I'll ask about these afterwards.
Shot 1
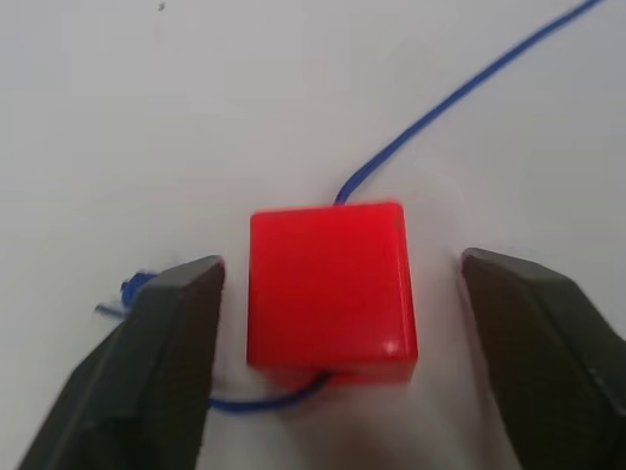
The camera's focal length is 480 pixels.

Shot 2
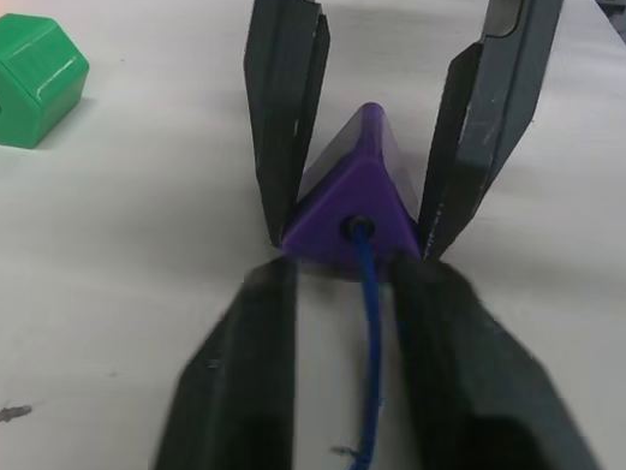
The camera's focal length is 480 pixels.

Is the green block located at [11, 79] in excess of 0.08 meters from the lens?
yes
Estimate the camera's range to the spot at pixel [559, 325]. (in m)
0.107
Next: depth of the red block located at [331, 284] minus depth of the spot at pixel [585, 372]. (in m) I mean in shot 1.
0.029
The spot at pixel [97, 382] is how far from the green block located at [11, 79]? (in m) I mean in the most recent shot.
0.087
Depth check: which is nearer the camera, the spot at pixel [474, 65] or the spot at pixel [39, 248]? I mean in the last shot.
spot at pixel [474, 65]
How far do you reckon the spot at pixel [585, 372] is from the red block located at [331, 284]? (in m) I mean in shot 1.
0.044
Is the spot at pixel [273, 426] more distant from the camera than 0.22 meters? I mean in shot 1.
no
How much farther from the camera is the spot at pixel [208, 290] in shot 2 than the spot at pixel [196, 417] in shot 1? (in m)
0.032
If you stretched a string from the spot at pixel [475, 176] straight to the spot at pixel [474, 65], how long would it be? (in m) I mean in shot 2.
0.022
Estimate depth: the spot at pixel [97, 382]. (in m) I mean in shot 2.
0.092
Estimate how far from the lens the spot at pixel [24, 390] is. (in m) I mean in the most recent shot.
0.091
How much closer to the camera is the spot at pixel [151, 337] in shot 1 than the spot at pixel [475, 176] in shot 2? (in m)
0.029
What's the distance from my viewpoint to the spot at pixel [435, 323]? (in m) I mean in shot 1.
0.106
